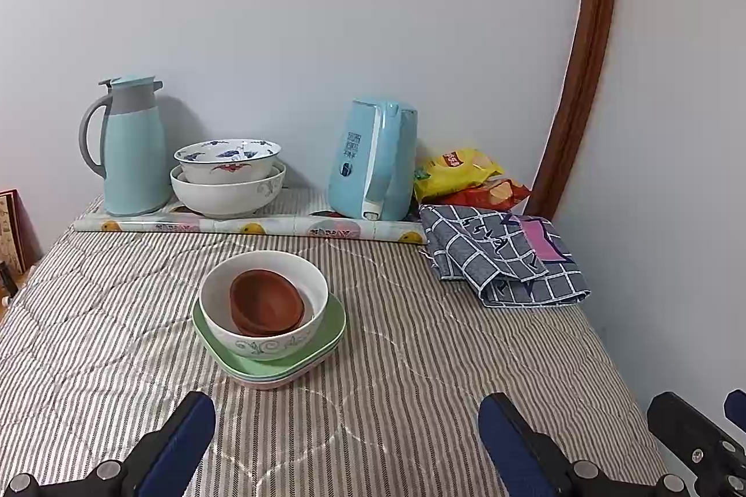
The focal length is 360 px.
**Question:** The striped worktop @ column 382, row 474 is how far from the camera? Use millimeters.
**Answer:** 281mm

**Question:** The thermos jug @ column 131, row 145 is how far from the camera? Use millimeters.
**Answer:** 455mm

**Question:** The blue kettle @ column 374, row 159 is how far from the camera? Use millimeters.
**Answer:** 466mm

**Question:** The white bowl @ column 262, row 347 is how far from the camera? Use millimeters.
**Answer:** 291mm

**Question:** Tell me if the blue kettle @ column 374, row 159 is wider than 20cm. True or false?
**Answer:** False

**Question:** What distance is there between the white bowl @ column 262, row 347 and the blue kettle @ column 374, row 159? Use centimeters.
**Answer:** 31.2cm

